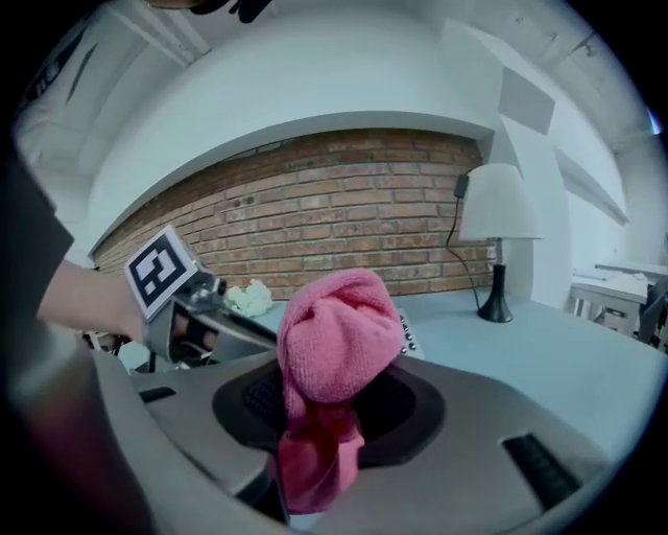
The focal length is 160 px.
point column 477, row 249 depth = 512mm
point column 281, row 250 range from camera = 594mm
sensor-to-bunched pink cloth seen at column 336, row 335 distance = 68mm
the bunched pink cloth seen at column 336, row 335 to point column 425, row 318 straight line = 393mm
